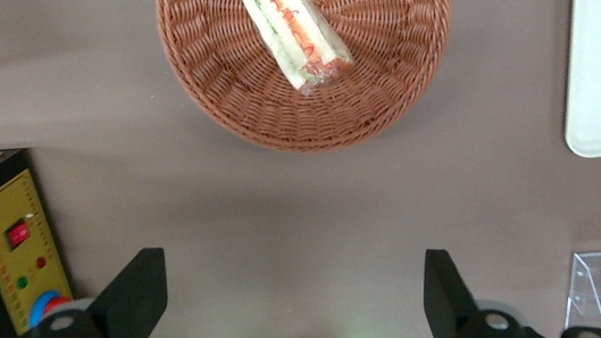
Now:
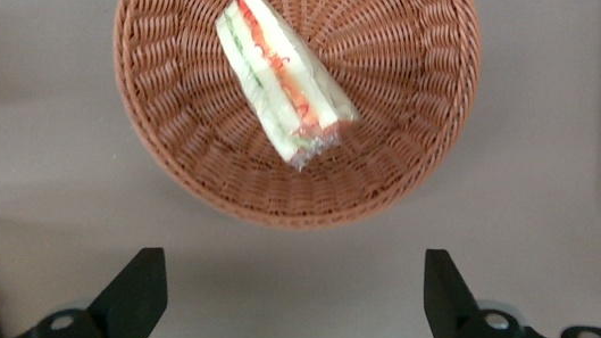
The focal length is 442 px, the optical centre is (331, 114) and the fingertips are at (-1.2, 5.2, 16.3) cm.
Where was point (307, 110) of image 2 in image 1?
[312, 50]
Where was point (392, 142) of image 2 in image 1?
[381, 83]
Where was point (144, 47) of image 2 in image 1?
[180, 3]
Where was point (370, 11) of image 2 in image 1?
out of view
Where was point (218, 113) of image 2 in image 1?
[239, 59]
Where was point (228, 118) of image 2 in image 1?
[247, 64]
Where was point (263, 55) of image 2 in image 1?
[277, 8]
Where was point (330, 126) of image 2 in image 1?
[330, 62]
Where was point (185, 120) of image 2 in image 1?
[212, 64]
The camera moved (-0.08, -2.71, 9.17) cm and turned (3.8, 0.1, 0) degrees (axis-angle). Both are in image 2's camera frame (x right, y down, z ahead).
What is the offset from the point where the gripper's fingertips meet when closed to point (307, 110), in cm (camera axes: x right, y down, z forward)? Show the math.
Same point in image 1: (312, 50)
Lens distortion: small
Without the rotation = (312, 50) rotated by (-3.8, -0.1, 0) degrees = (311, 80)
Disparity in y = 80 − 110 = -30 px
Pixels from centre = 80 − 114 = -34 px
Depth = (focal length × move down − pixels from centre × move ahead) / disparity = (442 × (-2.71) − (-34) × 9.17) / (-30) = (-1197.82 − (-311.78)) / (-30) = -886.04 / (-30) = 29.5 cm
Right of the camera = (x − centre x) × depth / focal length = (307 − 331) × 29.5 / 442 = -1.6 cm
Down from the camera = (y − centre y) × depth / focal length = (110 − 114) × 29.5 / 442 = -0.3 cm
Offset = (right, down, depth) − fingertips = (-1.6, -0.3, 29.5) − (-1.2, 5.2, 16.3) = (-0.4, -5.5, 13.2) cm
Between the fingers? no
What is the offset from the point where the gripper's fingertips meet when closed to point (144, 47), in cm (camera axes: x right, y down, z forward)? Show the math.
Same point in image 1: (180, 3)
Lens distortion: small
Without the rotation = (180, 3) rotated by (-3.8, -0.1, 0) degrees = (181, 34)
Disparity in x = 181 − 144 = 37 px
Pixels from centre = 181 − 331 = -150 px
Depth = (focal length × move right − pixels from centre × move ahead) / disparity = (442 × (-0.08) − (-150) × 9.17) / 37 = (-35.36 − (-1375.5)) / 37 = 1340.14 / 37 = 36.2 cm
Right of the camera = (x − centre x) × depth / focal length = (144 − 331) × 36.2 / 442 = -15.3 cm
Down from the camera = (y − centre y) × depth / focal length = (47 − 114) × 36.2 / 442 = -5.5 cm
Offset = (right, down, depth) − fingertips = (-15.3, -5.5, 36.2) − (-1.2, 5.2, 16.3) = (-14.1, -10.7, 19.9) cm
Between the fingers? no
